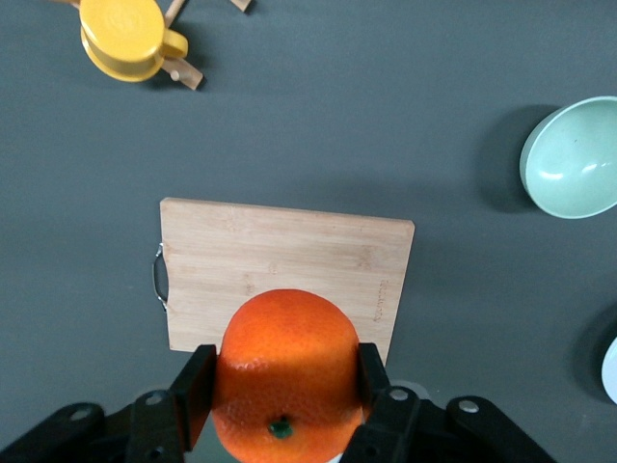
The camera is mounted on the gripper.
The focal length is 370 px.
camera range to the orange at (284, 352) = 13.8 cm
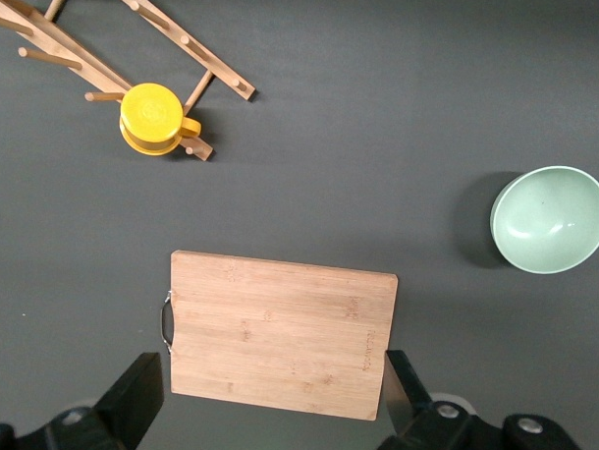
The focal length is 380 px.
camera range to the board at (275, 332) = 56.7 cm
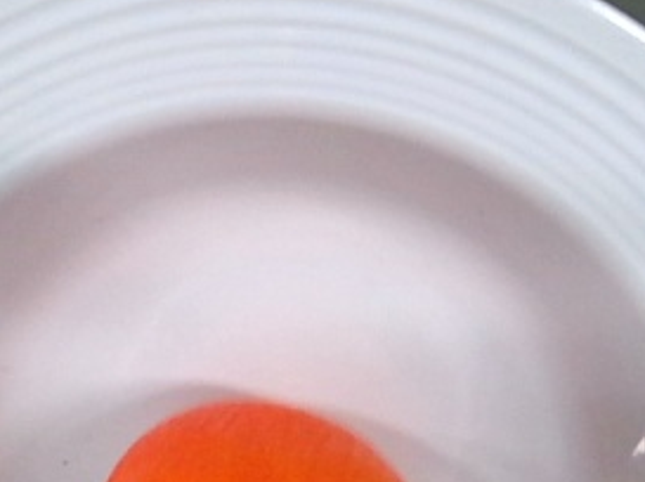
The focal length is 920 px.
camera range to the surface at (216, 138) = 16.5 cm
